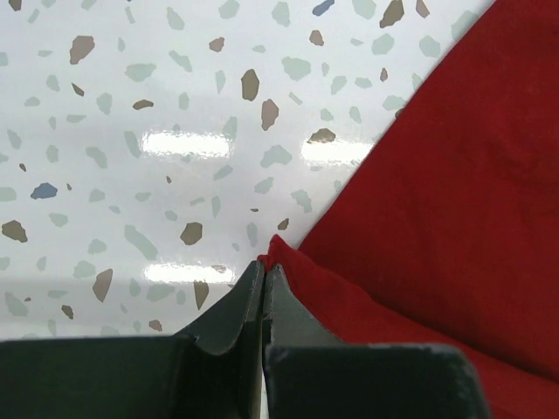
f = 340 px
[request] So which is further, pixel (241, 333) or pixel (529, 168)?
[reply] My answer is pixel (529, 168).
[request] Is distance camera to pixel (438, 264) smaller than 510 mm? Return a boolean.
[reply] true
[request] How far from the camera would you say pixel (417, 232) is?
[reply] It's 244 mm away.
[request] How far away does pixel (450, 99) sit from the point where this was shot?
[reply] I'd say 231 mm.
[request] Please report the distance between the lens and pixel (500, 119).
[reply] The camera is 233 mm from pixel (500, 119).
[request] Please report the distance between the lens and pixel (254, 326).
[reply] 82 mm.
